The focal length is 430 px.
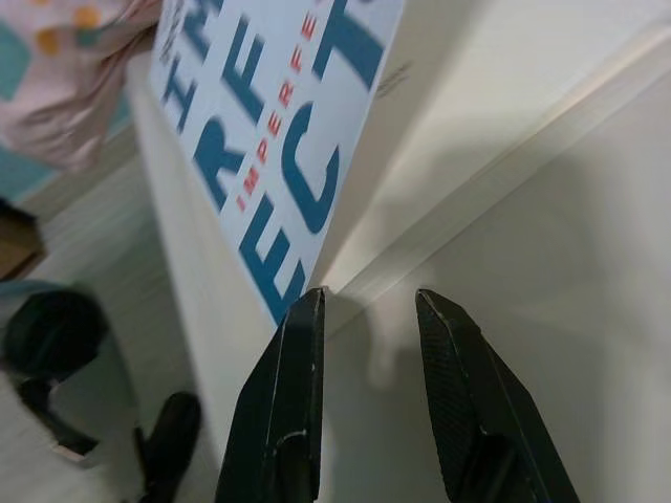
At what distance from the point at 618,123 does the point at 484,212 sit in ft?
0.123

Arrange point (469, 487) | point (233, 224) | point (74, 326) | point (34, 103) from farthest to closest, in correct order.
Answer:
1. point (74, 326)
2. point (34, 103)
3. point (233, 224)
4. point (469, 487)

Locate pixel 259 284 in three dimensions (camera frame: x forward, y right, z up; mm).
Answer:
(124, -22, -10)

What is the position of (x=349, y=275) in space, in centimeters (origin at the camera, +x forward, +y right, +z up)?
(11.5, 0.4, -0.7)

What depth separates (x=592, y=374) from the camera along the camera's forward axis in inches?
3.55

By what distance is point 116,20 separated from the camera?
9.83 inches

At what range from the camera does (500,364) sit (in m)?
0.079

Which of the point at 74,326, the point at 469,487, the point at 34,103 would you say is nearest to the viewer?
the point at 469,487

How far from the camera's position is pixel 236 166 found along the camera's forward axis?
144 millimetres

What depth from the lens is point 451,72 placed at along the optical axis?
0.120m

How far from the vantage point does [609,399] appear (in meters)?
0.087

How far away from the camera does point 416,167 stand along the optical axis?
117 mm

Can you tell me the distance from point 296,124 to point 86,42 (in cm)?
21.3

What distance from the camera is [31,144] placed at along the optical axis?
0.935 feet

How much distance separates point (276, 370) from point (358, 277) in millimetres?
44

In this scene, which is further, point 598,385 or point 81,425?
point 81,425

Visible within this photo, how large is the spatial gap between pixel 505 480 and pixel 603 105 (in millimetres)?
90

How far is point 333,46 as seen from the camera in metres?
0.104

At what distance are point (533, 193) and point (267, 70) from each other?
8.5 centimetres

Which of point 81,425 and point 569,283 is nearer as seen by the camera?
point 569,283

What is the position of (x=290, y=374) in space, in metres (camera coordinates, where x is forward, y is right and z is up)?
(0.076, -0.008, -0.022)

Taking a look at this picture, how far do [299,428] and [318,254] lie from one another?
0.047 metres
